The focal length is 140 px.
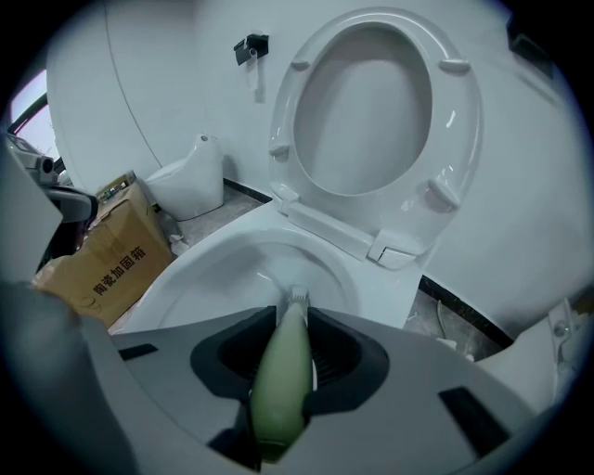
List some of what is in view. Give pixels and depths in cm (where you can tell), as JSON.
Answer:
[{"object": "bowl", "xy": [232, 270], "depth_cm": 30.0}, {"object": "handle", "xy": [281, 371]}]

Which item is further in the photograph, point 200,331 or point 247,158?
point 247,158

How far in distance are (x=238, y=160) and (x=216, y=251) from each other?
1.118 metres

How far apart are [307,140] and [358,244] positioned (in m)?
0.216

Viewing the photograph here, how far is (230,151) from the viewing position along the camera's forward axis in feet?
3.524

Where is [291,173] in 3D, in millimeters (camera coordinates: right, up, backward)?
(-7, 135, -272)

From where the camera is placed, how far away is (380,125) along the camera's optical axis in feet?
0.574

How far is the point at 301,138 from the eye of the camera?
0.229 metres

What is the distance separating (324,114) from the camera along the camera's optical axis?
0.712ft

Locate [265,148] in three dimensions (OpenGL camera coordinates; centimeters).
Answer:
(-18.9, 58.8, -80.5)

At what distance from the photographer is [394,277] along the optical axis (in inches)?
7.80

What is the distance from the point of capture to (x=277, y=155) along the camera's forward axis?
27.1 cm

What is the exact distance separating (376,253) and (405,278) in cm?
7.2

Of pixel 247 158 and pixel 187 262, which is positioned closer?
pixel 187 262

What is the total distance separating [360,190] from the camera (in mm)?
237

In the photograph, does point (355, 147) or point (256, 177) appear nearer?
point (355, 147)

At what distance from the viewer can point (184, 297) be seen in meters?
0.210

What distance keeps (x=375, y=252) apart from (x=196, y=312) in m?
0.345
